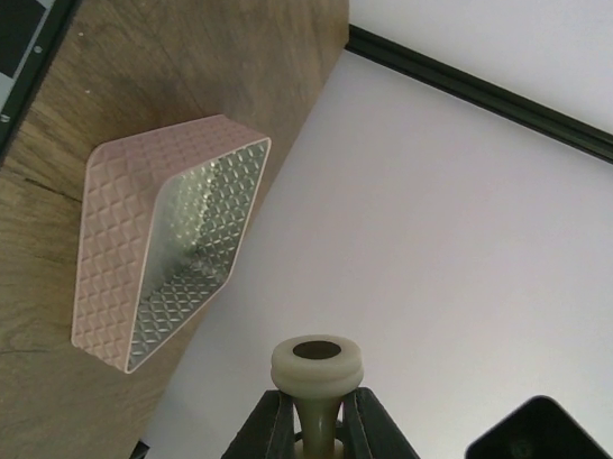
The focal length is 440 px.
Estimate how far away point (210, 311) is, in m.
0.685
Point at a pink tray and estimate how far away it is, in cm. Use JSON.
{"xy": [192, 164], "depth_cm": 28.6}
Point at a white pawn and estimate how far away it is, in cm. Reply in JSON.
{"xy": [317, 370], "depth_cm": 8.3}
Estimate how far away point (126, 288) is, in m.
0.293
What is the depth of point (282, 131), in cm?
58.6
